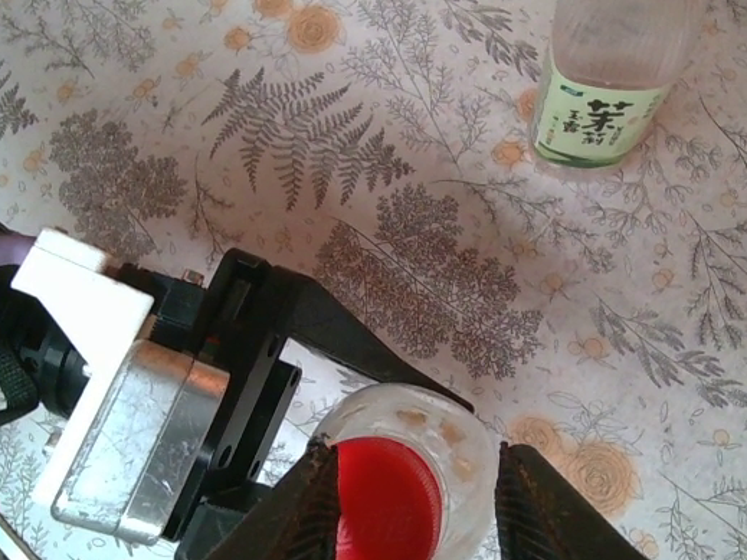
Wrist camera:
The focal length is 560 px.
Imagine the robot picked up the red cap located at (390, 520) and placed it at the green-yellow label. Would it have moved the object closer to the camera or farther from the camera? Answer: farther
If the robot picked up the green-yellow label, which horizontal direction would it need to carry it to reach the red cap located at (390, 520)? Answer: left
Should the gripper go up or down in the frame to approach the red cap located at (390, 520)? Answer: down
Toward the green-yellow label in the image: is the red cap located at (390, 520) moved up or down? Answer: up
